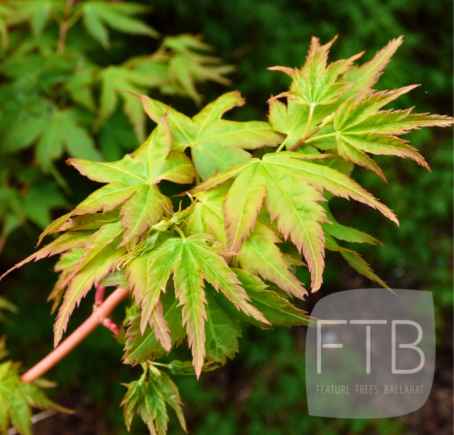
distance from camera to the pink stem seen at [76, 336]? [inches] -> 7.1 inches
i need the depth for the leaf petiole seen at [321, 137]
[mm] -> 166 millimeters
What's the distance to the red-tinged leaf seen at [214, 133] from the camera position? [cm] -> 17.6 centimeters
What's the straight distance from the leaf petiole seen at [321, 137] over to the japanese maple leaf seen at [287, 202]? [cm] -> 2.4 centimeters
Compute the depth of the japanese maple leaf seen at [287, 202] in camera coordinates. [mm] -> 156 millimeters
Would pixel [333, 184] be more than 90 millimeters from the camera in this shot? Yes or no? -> yes
